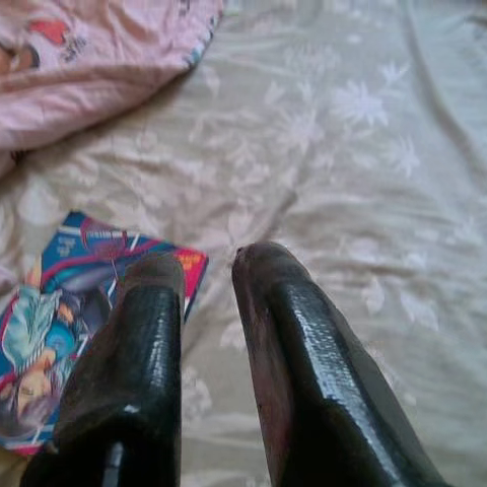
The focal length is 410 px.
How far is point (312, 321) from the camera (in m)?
0.064
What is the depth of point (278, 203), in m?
0.437
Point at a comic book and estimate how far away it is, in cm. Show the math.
Position in the image: (64, 334)
Edge pixels: (2, 445), (148, 236)
Apparent size = √((148 − 2)² + (445 − 236)²) = 255 px
True size ≈ 20.7 cm
Depth = focal length × true size ÷ apparent size = 410 × 20.7 ÷ 255 = 33.3 cm
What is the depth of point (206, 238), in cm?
40.8
